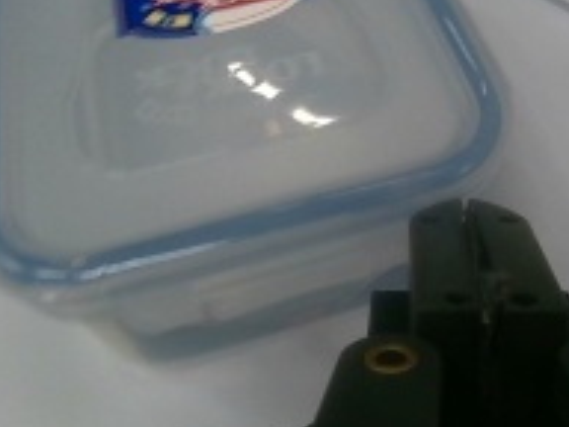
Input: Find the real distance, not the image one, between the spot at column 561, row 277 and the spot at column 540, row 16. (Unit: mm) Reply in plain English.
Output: I'd say 90 mm.
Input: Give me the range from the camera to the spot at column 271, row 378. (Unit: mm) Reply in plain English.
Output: 139 mm.
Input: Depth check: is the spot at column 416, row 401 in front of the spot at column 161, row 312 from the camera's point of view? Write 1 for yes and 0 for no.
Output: 1
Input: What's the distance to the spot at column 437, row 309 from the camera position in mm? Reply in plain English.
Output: Maybe 74 mm.
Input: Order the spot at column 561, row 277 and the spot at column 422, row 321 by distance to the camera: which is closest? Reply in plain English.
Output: The spot at column 422, row 321.
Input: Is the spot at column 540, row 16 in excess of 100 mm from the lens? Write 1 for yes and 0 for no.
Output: 1
